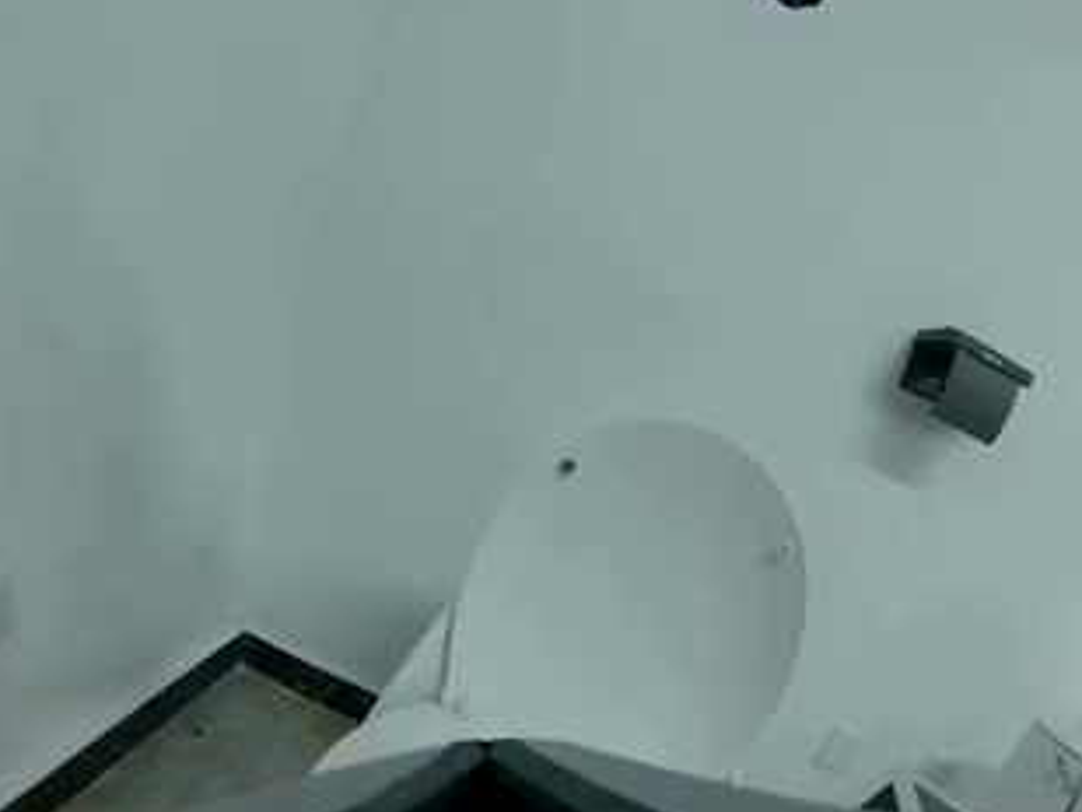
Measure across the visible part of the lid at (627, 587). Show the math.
Physical size ~ 37.5 cm
Edge pixels: (476, 560), (804, 619)
Size in the image = sqrt((804 - 476)**2 + (619 - 560)**2) = 333 px
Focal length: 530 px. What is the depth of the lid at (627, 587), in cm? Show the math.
Depth = focal length * physical size / size in the image = 530 * 37.5 / 333 = 59.7 cm
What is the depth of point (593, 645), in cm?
57.7
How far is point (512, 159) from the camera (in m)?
0.809
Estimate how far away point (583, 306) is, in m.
0.836
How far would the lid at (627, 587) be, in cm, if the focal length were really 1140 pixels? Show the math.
Depth = focal length * physical size / size in the image = 1140 * 37.5 / 333 = 128.4 cm
